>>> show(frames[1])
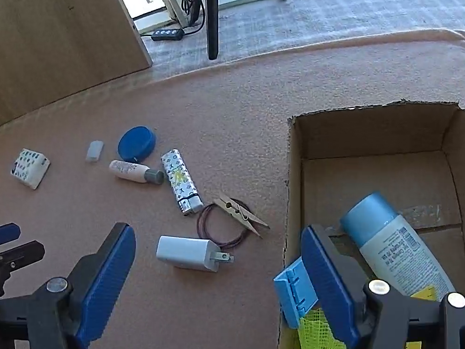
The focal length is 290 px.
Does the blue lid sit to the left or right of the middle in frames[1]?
left
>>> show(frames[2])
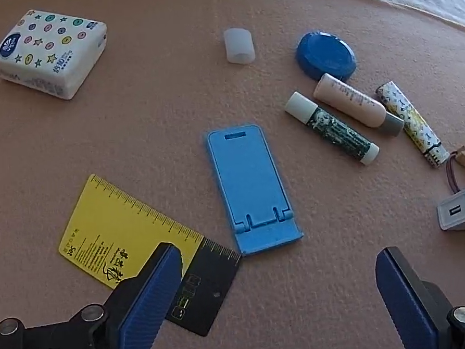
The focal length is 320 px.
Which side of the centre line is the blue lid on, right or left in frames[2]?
right
